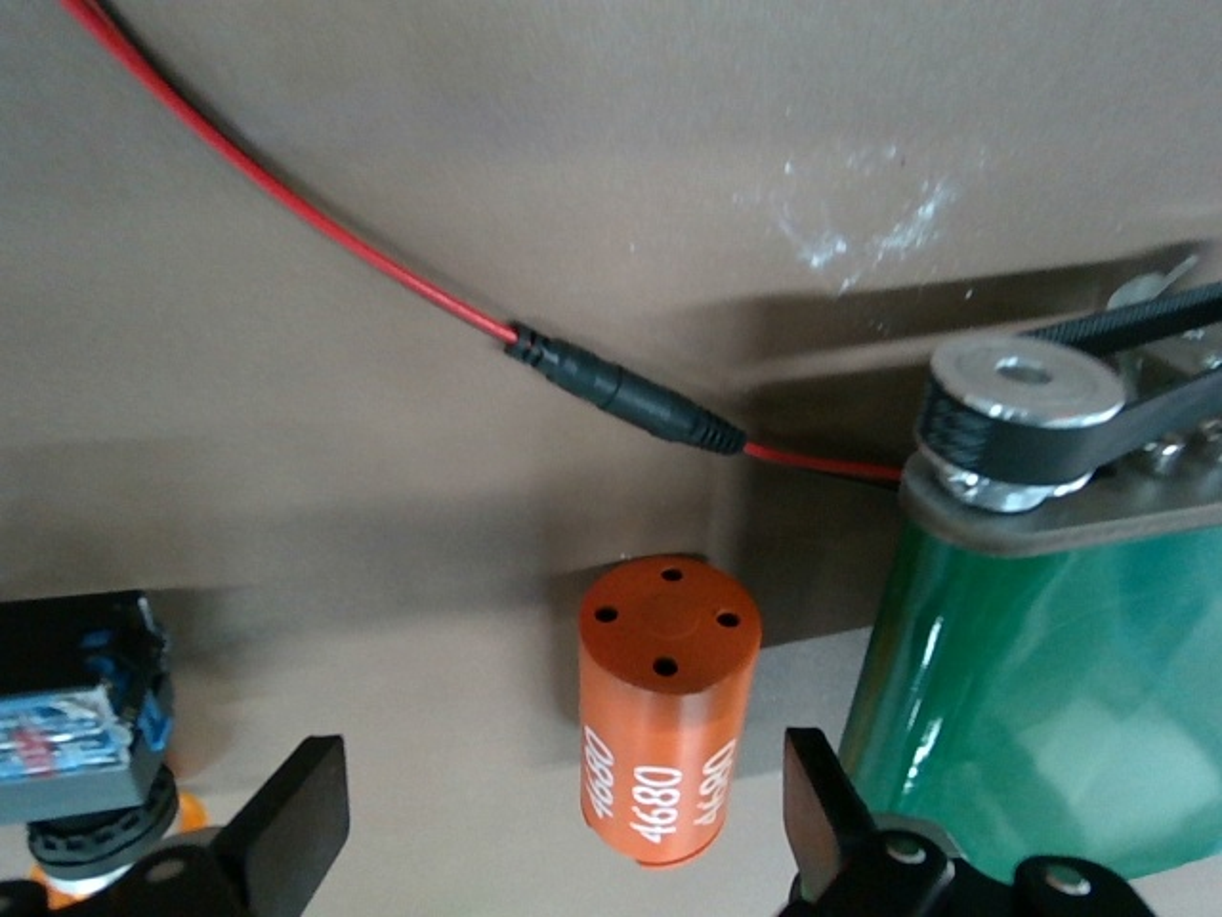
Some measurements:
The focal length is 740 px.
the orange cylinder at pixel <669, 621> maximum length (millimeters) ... 86
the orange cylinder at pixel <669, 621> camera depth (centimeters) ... 18.0
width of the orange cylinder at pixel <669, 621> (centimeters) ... 4.0
